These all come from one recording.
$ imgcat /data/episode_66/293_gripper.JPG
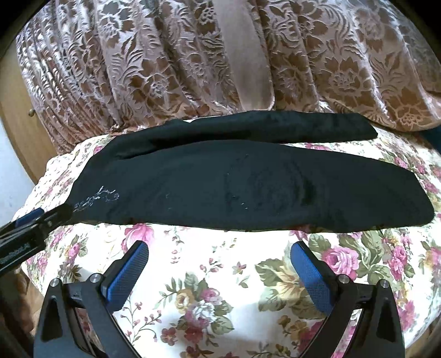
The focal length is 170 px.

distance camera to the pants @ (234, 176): 25.7 centimeters
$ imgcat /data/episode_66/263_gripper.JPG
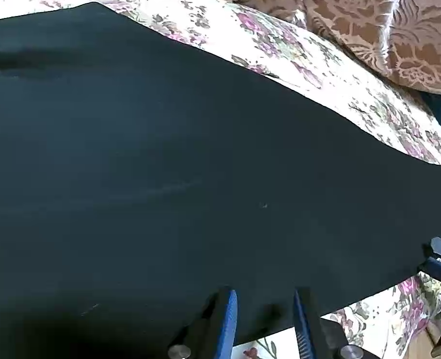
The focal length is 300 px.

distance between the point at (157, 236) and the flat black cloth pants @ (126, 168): 4.1 centimeters
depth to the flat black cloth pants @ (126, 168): 15.7 centimeters
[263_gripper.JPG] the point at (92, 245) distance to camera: 12.7 centimeters
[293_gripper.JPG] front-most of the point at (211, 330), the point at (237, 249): The point at (211, 330)
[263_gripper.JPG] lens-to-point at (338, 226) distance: 21.3 centimeters
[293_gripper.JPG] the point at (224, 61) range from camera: 41.4 centimeters
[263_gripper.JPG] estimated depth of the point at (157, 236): 14.5 centimeters
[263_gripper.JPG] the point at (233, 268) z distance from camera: 15.4 centimeters
